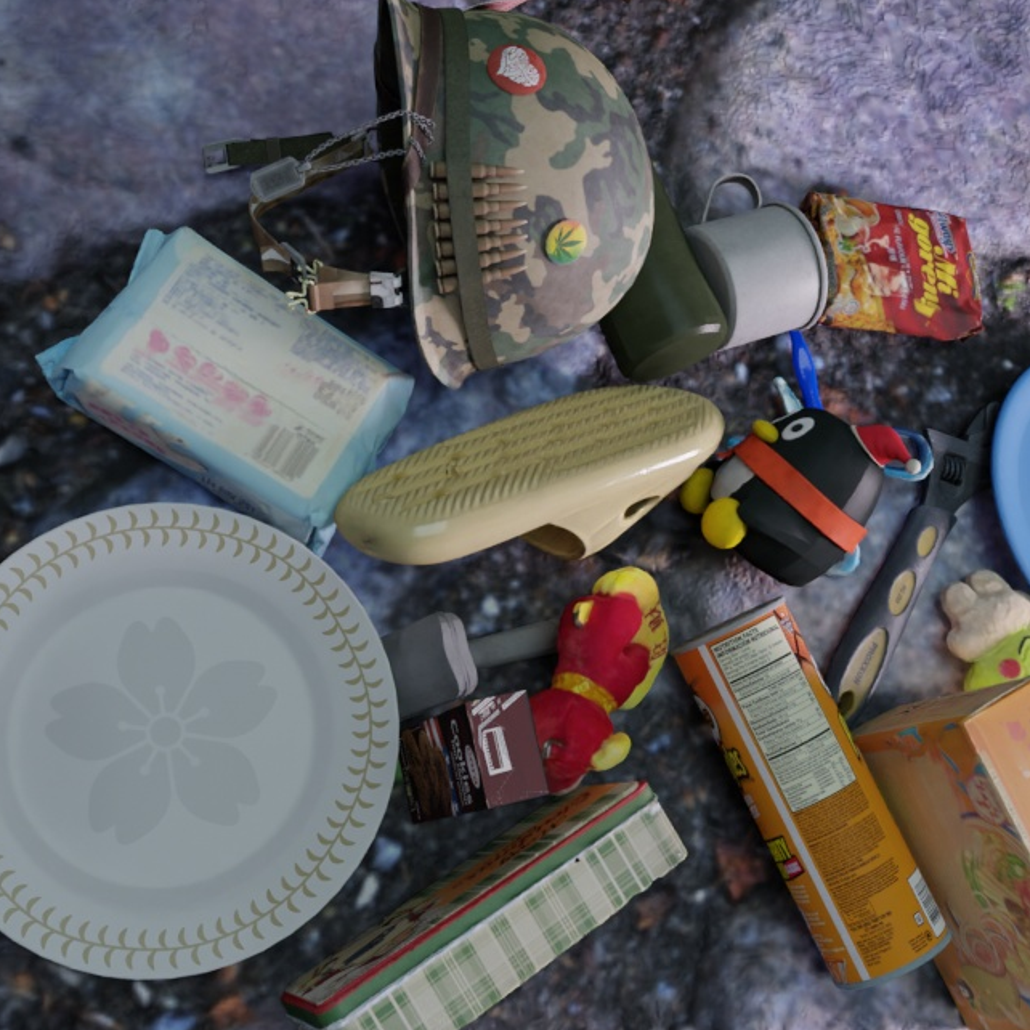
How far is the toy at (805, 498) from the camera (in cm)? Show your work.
Opposite edges: (890, 426), (765, 573)
Physical span parallel to the image plane: about 11.6 cm
Span in the image = sqrt((890 - 765)^2 + (573 - 426)^2) = 193 px
Focal length: about 1470 px
Distance = focal length * physical span / span in the image = 1470 * 11.6 / 193 = 88.4 cm
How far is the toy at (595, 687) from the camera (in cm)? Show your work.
Opposite edges: (637, 567), (553, 793)
Physical span parallel to the image plane: about 13.5 cm
Span in the image = sqrt((637 - 553)^2 + (793 - 567)^2) = 241 px
Distance = focal length * physical span / span in the image = 1470 * 13.5 / 241 = 82.3 cm
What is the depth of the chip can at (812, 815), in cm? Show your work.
Opposite edges: (725, 622), (902, 974)
Physical span parallel to the image plane: about 23.0 cm
Span in the image = sqrt((902 - 725)^2 + (974 - 622)^2) = 394 px
Distance = focal length * physical span / span in the image = 1470 * 23.0 / 394 = 85.8 cm
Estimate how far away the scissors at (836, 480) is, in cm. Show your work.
Opposite edges: (714, 472), (931, 471)
Physical span parallel to the image plane: about 14.0 cm
Span in the image = sqrt((931 - 714)^2 + (472 - 471)^2) = 217 px
Distance = focal length * physical span / span in the image = 1470 * 14.0 / 217 = 94.8 cm
